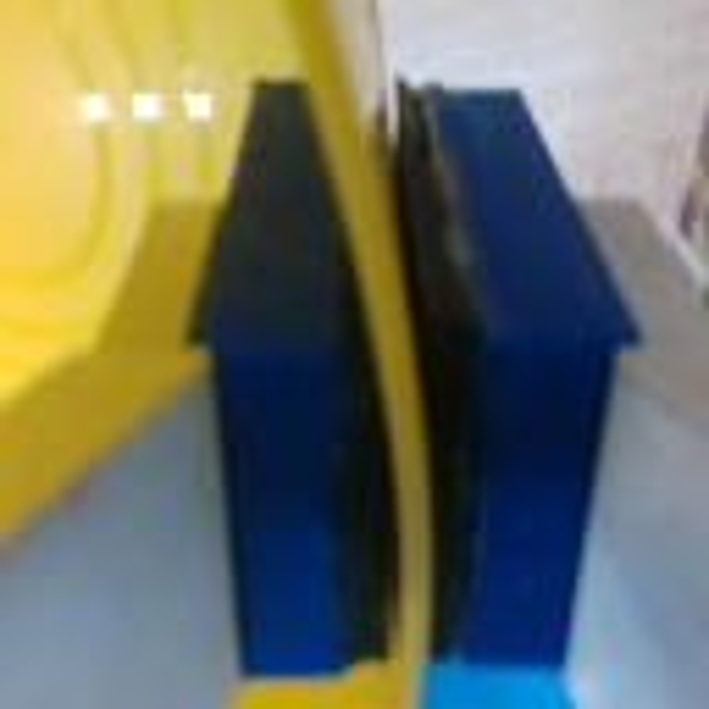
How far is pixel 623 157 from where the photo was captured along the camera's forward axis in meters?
0.189

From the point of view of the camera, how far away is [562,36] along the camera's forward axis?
0.577 feet

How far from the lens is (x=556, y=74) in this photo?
0.180 meters

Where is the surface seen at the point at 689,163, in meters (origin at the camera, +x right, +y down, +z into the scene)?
(0.092, -0.039, 0.191)

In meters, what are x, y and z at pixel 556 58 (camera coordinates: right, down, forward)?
(0.052, -0.057, 0.178)

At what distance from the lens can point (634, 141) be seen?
0.615 feet

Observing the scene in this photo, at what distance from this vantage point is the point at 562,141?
0.187 metres

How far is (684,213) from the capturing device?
0.196m

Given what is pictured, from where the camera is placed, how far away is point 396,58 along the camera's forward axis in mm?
175

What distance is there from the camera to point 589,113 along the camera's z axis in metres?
0.184

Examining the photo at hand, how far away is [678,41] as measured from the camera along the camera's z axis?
17.7 centimetres

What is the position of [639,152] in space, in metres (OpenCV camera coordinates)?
(0.078, -0.041, 0.189)
